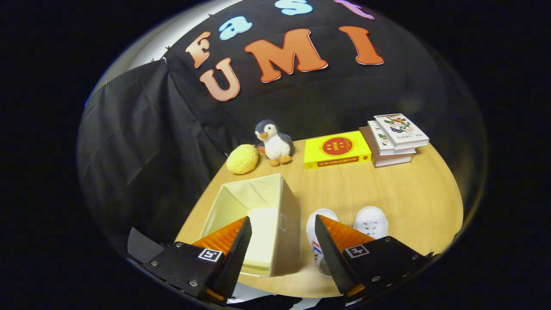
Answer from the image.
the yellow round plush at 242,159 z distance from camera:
64.8 centimeters
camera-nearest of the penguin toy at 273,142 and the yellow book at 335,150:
the yellow book
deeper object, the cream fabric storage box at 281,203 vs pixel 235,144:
pixel 235,144
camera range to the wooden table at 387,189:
33.4 centimeters
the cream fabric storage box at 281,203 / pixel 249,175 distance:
41.3 centimeters
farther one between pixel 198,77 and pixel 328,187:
pixel 198,77
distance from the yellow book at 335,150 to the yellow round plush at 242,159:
41.9 centimeters
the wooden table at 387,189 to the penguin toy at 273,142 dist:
49.4 centimeters
